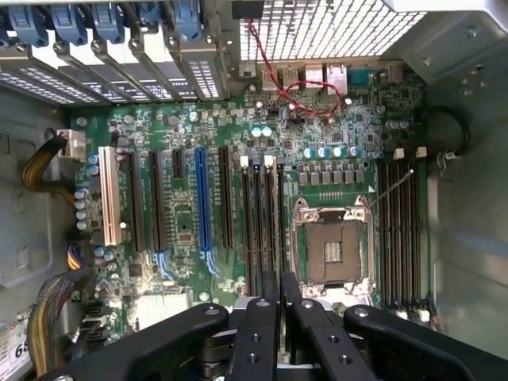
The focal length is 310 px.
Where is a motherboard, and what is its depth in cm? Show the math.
Position in the image: (202, 196)
Endpoints: (77, 223), (424, 180)
Apparent size = √((424 − 77)² + (223 − 180)²) = 350 px
Real size ≈ 32.0 cm
Distance from the camera = focal length × real size ÷ apparent size = 310 × 32.0 ÷ 350 = 28.3 cm
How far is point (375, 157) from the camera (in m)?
0.282
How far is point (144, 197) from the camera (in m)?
0.286
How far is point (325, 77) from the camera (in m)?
0.258
